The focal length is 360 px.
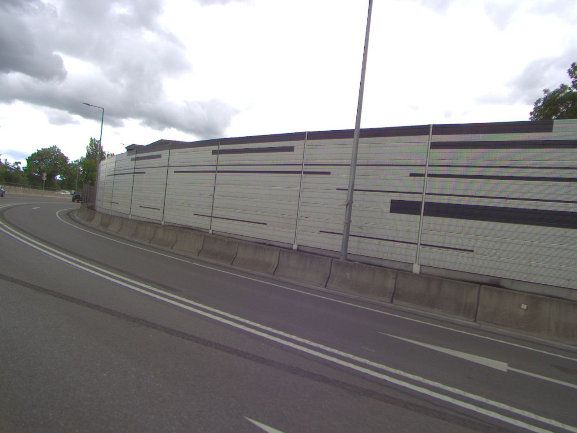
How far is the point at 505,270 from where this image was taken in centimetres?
904

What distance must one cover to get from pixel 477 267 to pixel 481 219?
1275mm

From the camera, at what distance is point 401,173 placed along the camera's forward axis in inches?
424

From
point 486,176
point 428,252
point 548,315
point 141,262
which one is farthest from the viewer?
point 141,262

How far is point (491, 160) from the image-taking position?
9393 mm

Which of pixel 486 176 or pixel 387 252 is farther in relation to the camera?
pixel 387 252

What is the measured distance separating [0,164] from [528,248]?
99258 millimetres

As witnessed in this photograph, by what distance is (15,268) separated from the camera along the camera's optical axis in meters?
7.45

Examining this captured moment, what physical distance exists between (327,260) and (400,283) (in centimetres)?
227

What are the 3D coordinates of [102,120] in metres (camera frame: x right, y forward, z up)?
(-21.54, 43.13, 10.73)

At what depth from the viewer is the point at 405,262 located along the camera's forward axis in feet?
34.5

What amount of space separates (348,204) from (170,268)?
18.2 ft

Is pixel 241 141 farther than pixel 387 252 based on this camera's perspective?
Yes

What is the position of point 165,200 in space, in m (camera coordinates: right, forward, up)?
(-6.53, 19.48, 0.83)

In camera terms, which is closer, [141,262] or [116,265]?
[116,265]

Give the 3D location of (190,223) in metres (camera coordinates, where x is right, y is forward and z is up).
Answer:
(-4.71, 17.54, -0.35)

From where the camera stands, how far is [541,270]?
8.60 metres

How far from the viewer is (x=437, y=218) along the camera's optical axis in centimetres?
1008

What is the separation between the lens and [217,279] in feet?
31.3

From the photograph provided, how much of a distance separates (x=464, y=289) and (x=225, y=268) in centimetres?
734

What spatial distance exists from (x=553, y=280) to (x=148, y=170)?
2025cm

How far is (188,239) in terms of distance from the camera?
15093mm

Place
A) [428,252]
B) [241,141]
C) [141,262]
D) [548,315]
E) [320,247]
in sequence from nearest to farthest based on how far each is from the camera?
[548,315]
[428,252]
[141,262]
[320,247]
[241,141]
